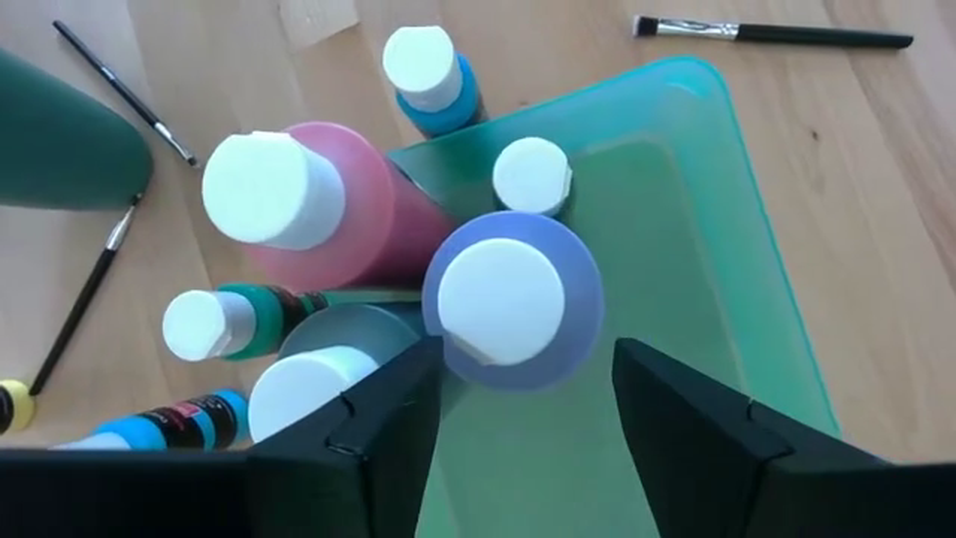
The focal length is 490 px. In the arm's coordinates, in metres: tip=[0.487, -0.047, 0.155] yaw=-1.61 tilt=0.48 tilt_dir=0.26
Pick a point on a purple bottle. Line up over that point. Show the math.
Purple bottle: at (513, 298)
Where the gripper would land: (527, 358)
Error right in the image ≈ -0.002 m
Error up in the image ≈ 0.013 m
Image right, in the arm's axes = (cos(yaw), sin(yaw)) = (cos(-1.61), sin(-1.61)) = (-0.039, -0.999)
Image up, in the arm's axes = (-sin(yaw), cos(yaw)) = (0.999, -0.039)
Move = error right × image right + error up × image up = -0.002 × (-0.039, -0.999) + 0.013 × (0.999, -0.039) = (0.013, 0.001) m
Target = tip + move = (0.487, -0.047) + (0.013, 0.001) = (0.500, -0.046) m
Distance to move = √(0.013² + 0.001²) = 0.013 m
Lined up already (within 0.02 m)? 0.013 < 0.02, so yes
